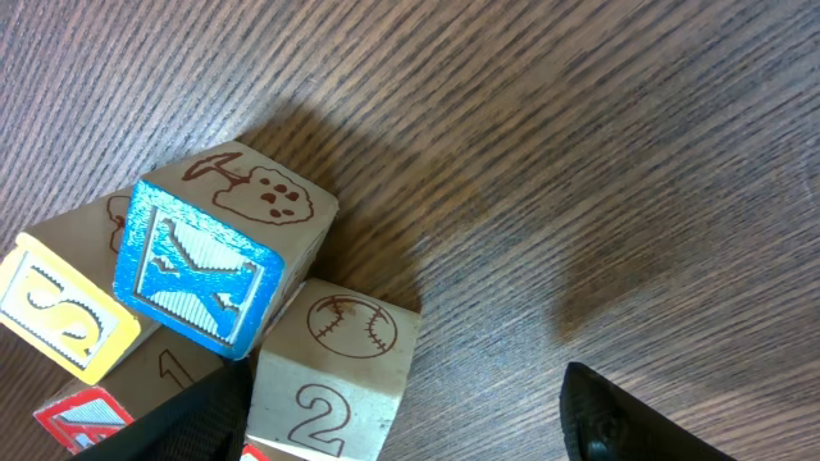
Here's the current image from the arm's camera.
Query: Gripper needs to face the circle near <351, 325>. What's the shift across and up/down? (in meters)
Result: left 0.012 m, then up 0.011 m
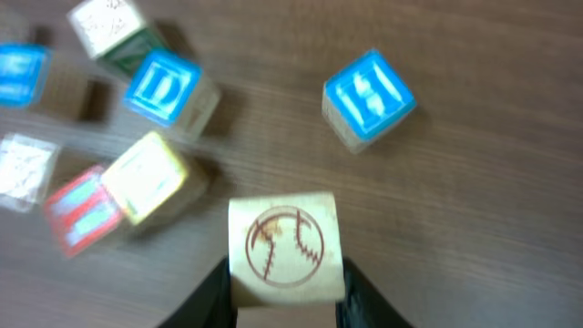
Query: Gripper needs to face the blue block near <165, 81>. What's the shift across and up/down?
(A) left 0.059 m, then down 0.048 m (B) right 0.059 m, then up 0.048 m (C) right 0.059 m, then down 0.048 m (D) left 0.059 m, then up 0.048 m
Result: D
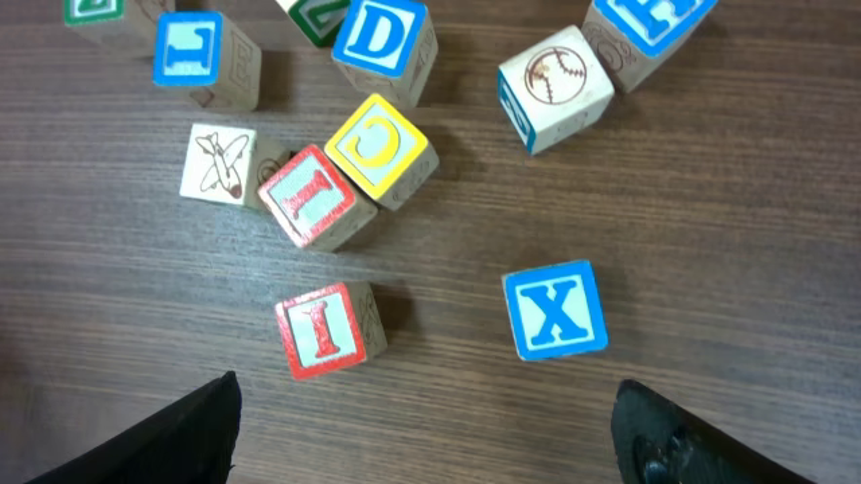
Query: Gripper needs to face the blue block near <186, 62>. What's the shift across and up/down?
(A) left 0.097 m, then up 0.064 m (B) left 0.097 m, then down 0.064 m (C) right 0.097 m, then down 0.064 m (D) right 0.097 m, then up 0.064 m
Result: A
